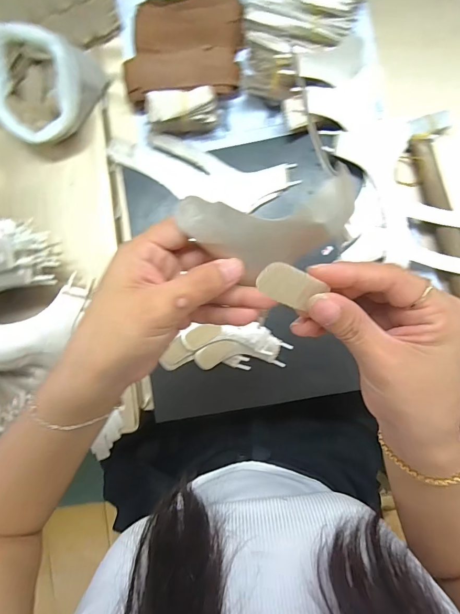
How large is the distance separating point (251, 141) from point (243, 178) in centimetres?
6.2

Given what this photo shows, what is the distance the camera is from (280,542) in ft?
0.75

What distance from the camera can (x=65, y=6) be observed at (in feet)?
1.41

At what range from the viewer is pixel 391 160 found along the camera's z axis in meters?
0.41

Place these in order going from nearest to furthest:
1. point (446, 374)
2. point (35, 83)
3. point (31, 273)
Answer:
point (446, 374)
point (31, 273)
point (35, 83)

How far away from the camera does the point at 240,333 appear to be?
1.331 feet

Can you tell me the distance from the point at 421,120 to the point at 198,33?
28.2 centimetres

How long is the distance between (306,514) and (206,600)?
0.283 feet

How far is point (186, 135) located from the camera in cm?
45.0

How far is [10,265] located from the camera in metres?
0.38

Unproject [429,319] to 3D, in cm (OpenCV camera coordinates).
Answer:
(10.4, 0.6, 18.9)

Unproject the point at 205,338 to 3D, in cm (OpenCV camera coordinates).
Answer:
(-2.7, 3.5, 40.7)

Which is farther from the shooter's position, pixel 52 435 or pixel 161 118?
pixel 161 118

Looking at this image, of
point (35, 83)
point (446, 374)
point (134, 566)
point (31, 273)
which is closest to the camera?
point (446, 374)

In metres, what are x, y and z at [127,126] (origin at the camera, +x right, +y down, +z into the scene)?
(-0.130, -0.229, 0.465)

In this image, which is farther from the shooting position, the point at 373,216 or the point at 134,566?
the point at 373,216

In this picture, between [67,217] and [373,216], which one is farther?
[67,217]

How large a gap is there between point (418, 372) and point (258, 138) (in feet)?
1.16

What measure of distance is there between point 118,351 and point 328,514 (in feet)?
0.60

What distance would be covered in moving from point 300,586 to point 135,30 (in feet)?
1.89

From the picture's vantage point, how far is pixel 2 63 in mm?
416

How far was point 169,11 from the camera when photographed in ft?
1.45

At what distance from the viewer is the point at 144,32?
448 millimetres
